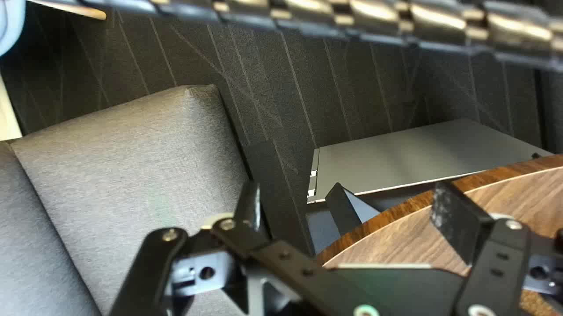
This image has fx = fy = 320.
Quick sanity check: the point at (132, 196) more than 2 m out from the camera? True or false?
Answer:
false
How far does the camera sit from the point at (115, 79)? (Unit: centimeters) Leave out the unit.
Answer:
141.8
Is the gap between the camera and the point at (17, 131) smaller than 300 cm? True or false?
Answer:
true
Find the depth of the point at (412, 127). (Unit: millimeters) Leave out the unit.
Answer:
1247
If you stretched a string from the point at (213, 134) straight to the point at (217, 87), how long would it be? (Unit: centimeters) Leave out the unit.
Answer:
36.0
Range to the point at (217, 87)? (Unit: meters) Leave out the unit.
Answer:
1.353
